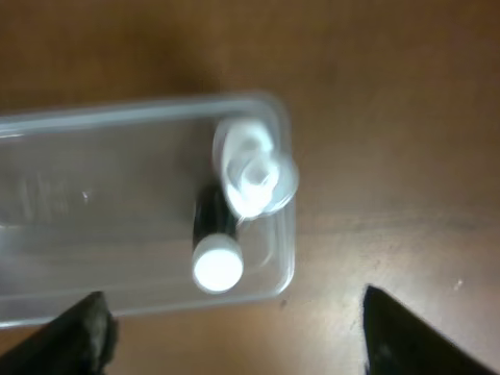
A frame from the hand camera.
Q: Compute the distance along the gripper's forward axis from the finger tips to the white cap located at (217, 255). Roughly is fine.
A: 9 centimetres.
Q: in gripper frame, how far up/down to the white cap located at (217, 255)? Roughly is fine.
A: Down 5 centimetres.
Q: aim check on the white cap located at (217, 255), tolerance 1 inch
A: No.
